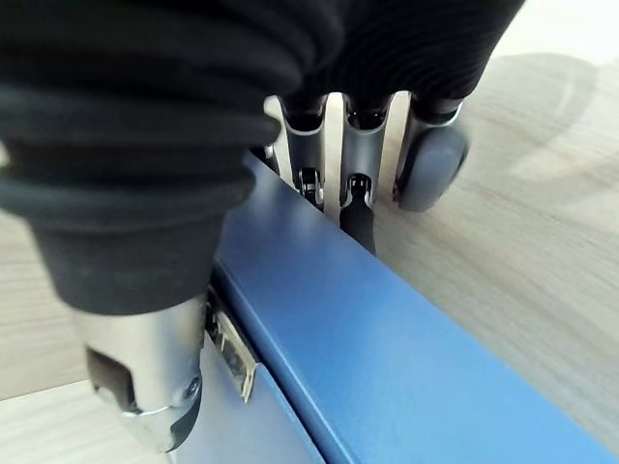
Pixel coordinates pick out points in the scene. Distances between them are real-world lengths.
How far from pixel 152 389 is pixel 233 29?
0.08 metres

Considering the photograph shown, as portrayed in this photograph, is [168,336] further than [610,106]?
No

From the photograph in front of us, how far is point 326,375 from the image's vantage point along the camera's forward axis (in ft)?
0.22

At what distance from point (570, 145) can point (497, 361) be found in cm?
10.0

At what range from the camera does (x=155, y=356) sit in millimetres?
72

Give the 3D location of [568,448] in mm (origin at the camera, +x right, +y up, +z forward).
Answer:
(55, -41, 61)

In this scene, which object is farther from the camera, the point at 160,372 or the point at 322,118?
the point at 322,118

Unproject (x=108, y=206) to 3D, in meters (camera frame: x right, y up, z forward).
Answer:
(-0.030, 0.006, 0.050)

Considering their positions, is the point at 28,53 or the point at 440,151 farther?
the point at 440,151

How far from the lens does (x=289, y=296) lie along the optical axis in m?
0.08

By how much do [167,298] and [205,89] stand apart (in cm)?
4.2

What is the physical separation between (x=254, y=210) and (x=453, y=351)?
69mm

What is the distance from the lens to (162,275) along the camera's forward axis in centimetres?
6.3

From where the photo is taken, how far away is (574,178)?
12.0cm

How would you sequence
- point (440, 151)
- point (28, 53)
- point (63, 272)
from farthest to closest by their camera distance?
point (440, 151), point (63, 272), point (28, 53)

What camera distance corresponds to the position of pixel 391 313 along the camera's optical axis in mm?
82

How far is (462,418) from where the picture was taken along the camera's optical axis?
0.215 ft

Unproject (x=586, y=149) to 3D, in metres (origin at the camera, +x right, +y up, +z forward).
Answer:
(0.114, 0.038, 0.119)

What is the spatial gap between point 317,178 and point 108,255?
104 mm

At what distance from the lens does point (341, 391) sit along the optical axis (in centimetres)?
6.6

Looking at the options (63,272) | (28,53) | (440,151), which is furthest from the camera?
(440,151)

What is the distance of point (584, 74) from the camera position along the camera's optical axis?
120 mm

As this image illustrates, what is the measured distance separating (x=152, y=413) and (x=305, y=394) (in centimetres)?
4.2
